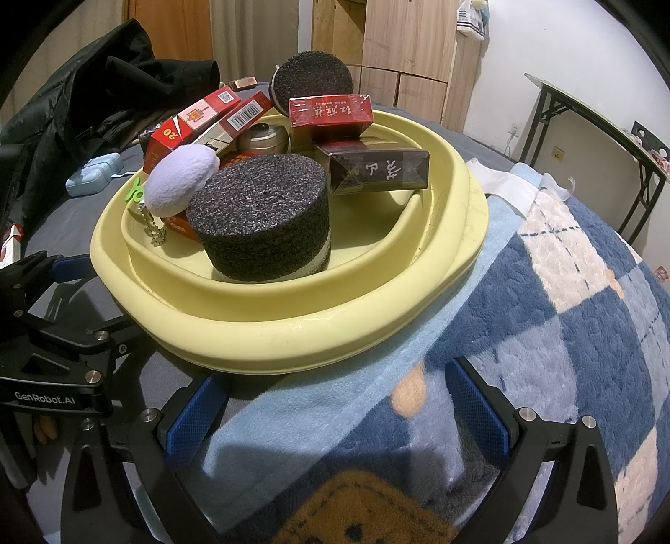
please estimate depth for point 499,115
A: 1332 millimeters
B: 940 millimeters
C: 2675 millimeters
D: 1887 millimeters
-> A
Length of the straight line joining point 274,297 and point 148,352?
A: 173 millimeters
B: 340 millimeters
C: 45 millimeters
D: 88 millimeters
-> D
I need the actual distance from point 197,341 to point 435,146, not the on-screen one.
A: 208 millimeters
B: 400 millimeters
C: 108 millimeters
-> A
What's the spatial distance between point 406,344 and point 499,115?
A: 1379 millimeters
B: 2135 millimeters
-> B
